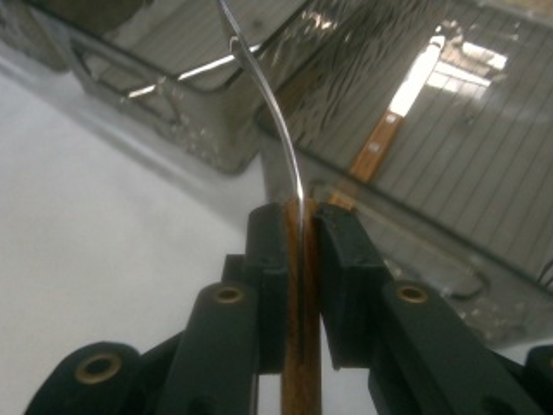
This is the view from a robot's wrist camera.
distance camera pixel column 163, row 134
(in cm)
24.8 cm
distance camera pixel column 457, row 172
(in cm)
23.8 cm
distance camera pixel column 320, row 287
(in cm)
8.7 cm
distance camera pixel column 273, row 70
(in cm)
20.8 cm
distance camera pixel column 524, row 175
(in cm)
23.6 cm
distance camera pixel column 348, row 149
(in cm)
24.5 cm
